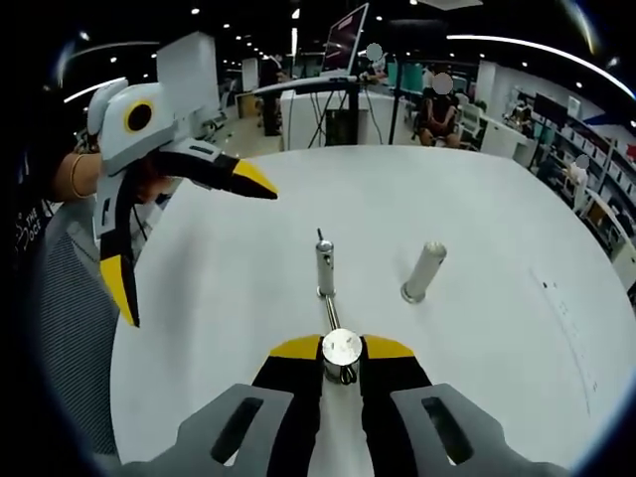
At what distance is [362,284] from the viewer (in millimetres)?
204

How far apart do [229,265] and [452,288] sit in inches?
9.83

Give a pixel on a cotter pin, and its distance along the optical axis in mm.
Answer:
(334,314), 178 mm

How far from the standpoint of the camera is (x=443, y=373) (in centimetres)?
13.4

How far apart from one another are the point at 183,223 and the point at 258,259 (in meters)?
0.173

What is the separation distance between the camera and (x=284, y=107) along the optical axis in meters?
1.588

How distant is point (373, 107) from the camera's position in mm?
1602

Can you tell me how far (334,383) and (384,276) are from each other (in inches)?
4.59

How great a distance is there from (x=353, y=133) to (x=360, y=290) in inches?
26.94

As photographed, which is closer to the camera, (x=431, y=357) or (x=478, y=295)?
(x=431, y=357)

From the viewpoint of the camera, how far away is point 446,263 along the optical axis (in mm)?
220

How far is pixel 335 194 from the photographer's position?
0.320 m

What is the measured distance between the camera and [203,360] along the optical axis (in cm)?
14.0

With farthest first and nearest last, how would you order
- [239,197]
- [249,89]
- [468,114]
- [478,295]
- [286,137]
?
[249,89] > [468,114] > [286,137] > [239,197] > [478,295]

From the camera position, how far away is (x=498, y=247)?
237mm

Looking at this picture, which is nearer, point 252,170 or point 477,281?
point 252,170

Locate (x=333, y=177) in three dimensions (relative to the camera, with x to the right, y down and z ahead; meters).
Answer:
(0.003, -0.115, 0.360)

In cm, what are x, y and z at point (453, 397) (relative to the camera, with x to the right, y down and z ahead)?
(3.8, 4.8, 4.3)
